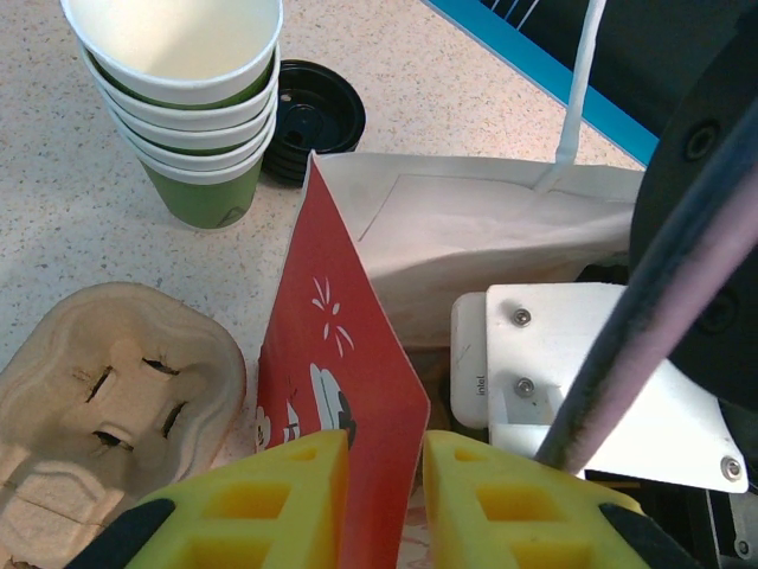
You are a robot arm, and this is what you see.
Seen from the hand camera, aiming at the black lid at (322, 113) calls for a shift up.
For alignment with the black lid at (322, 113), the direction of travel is left.
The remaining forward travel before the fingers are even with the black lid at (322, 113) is 12.5 inches.
